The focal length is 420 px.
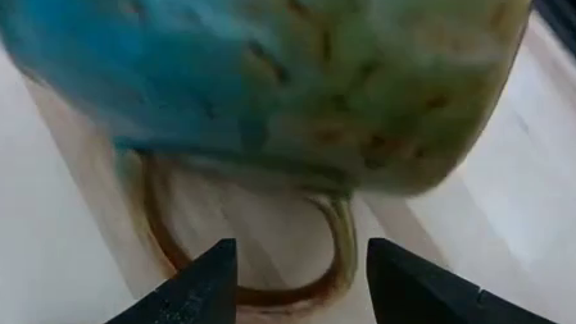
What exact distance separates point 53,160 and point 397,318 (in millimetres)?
122

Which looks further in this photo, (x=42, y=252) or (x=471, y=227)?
(x=471, y=227)

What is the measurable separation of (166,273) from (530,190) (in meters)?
0.155

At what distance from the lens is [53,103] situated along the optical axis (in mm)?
146

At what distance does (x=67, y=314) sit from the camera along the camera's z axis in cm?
12.4

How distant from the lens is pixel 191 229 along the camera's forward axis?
143mm

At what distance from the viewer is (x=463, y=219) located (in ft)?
0.559

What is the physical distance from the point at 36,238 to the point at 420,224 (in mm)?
139

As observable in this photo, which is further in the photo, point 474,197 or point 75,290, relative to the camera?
point 474,197

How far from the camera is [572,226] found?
18.3cm

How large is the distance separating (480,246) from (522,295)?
0.025 meters

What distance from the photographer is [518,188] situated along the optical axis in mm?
183

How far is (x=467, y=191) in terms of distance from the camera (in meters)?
0.176

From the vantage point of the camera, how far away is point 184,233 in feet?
0.467

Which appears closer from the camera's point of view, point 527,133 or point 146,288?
point 146,288

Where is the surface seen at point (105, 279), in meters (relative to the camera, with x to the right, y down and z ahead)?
(-0.060, 0.039, 0.130)

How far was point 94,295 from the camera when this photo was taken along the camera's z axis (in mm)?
128

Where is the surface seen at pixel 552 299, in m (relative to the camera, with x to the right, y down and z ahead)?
(0.106, 0.055, 0.168)

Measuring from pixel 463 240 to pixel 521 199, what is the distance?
3.6cm

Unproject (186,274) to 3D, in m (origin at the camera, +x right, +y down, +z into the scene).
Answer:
(-0.020, 0.023, 0.081)

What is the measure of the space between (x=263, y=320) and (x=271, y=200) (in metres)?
0.043
